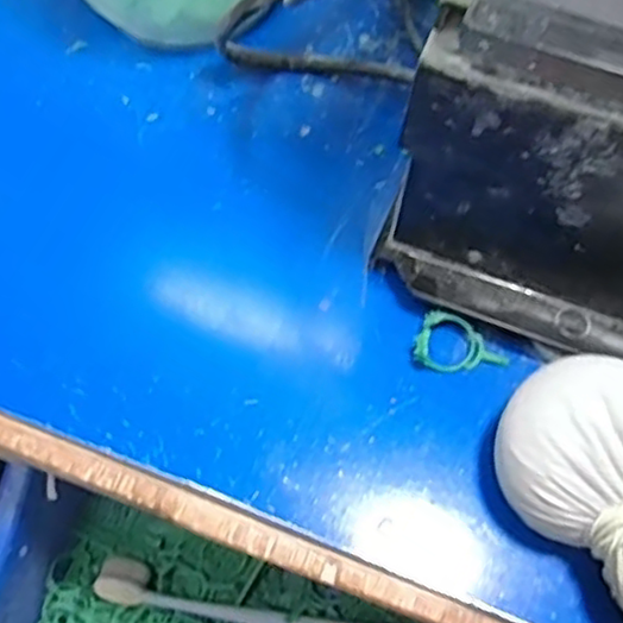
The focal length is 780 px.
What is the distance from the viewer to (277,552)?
268 millimetres

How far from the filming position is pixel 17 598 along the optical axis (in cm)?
35.7

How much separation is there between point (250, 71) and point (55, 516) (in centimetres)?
22.8

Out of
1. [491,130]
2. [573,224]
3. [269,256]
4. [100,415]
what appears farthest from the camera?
[269,256]

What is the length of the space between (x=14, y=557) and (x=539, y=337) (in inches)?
9.51

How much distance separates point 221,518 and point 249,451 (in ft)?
0.082

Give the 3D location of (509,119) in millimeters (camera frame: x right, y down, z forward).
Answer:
(56, -54, 220)

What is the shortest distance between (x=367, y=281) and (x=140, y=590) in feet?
0.616

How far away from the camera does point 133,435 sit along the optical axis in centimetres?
28.0

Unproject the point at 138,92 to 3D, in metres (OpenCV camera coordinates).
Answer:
(-0.080, -0.101, 0.354)

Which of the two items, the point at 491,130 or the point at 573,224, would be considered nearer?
the point at 491,130

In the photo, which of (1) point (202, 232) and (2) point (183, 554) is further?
(2) point (183, 554)

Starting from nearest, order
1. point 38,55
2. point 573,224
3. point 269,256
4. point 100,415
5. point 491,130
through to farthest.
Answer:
point 491,130, point 573,224, point 100,415, point 269,256, point 38,55

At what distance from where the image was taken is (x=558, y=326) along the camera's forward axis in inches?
11.42

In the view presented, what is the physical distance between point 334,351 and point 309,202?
2.78 inches

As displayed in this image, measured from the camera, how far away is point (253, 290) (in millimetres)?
310

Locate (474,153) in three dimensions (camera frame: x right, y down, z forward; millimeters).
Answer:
(50, -48, 238)

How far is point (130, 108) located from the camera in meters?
0.349

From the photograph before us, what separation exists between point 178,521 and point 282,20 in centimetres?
24.3

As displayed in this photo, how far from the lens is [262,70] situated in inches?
14.20

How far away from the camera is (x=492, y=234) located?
0.912 ft

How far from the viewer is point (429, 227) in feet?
0.938
